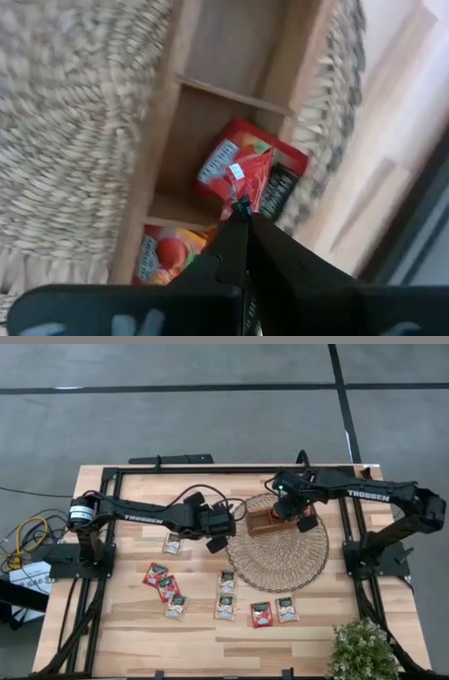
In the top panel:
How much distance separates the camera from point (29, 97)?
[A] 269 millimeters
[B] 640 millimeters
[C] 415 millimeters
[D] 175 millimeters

D

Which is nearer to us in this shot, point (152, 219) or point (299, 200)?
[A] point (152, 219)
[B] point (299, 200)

A

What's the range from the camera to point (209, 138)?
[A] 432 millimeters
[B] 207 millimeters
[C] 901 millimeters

B

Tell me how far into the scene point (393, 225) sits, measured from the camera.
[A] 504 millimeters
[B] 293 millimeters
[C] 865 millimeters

B

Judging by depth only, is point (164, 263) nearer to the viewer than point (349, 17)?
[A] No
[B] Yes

B

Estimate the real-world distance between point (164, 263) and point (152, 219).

29 millimeters

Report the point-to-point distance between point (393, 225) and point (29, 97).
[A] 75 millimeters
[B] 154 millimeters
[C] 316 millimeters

C

